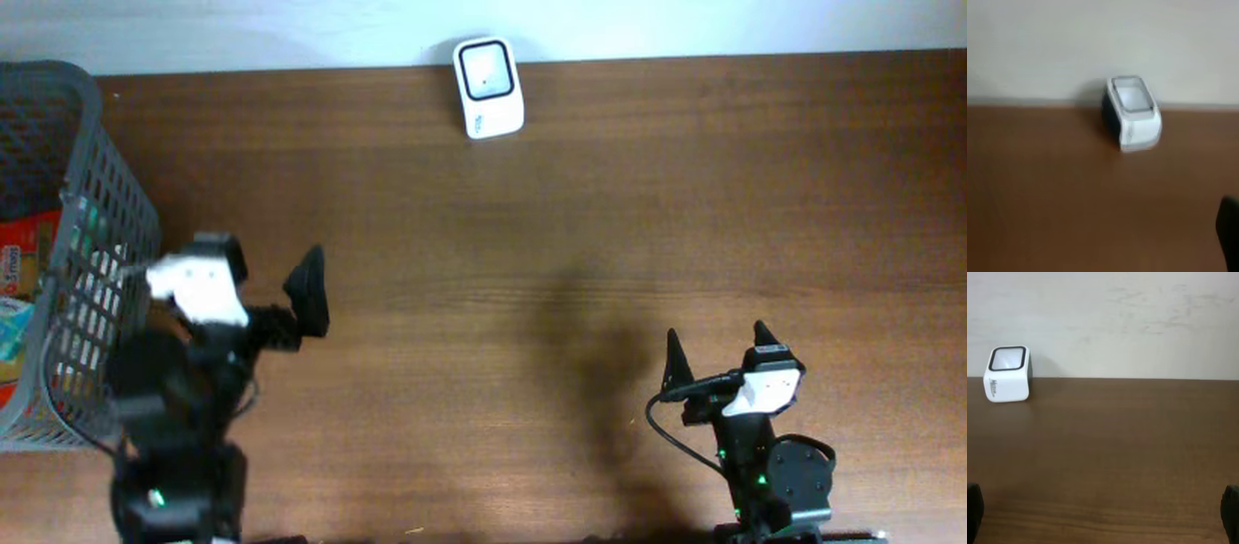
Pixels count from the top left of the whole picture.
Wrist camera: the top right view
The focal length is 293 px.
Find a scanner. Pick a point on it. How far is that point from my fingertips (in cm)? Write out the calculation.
Where the fingertips would meet: pixel (1073, 214), depth ≈ 9.5 cm
Scanner: pixel (1129, 112), depth ≈ 54.3 cm
Forward = object depth - fingertip depth = 54.3 - 9.5 = 44.8 cm
Right of the fingertips ≈ 10.1 cm
Down from the fingertips ≈ -3.1 cm
Distance = √(forward² + right² + down²) = √(44.8² + 10.1² + (-3.1)²) = 46.0 cm
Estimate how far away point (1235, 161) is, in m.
0.59
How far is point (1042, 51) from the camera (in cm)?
56.2
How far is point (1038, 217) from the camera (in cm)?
42.2
